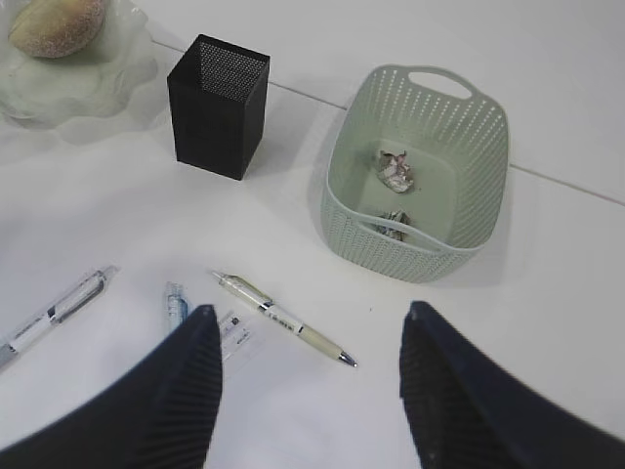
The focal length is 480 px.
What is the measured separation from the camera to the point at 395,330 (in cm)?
42.8

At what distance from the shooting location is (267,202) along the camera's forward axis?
0.490m

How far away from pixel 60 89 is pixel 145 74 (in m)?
0.093

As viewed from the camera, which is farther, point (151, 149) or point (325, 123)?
point (325, 123)

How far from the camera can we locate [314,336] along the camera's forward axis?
40.6 cm

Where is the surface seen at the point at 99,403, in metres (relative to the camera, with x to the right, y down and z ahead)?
(-0.034, 0.029, 0.076)

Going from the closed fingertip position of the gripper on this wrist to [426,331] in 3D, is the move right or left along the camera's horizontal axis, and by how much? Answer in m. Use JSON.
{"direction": "right", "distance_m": 0.024}

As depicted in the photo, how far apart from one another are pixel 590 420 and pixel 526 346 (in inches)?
2.92

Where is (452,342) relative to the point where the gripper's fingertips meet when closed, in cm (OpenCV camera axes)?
(2.9, 0.0, -2.6)

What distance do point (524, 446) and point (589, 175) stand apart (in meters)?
0.605

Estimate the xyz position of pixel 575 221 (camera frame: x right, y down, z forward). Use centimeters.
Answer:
(29.0, 0.6, 53.5)

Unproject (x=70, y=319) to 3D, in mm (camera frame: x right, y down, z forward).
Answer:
(-198, 85, 393)

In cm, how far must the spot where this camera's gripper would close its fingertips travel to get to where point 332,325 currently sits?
31.0

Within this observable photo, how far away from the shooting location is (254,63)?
0.465 meters

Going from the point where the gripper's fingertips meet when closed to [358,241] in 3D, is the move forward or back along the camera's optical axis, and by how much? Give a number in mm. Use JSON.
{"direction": "forward", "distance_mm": 294}

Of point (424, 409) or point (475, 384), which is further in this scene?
point (424, 409)

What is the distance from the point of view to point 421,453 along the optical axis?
0.104 meters

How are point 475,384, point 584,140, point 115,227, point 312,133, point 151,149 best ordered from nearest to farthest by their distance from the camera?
point 475,384 < point 115,227 < point 151,149 < point 312,133 < point 584,140

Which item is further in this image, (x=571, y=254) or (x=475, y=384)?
(x=571, y=254)

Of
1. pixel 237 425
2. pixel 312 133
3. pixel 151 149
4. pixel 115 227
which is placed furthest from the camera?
pixel 312 133

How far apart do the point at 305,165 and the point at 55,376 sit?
303mm

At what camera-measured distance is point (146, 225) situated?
45.5 cm

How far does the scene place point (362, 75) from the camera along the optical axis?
63.0 centimetres

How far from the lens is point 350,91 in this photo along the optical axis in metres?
0.608

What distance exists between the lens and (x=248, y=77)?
479mm

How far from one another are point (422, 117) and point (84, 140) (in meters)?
0.362

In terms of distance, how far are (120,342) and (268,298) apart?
0.405 feet
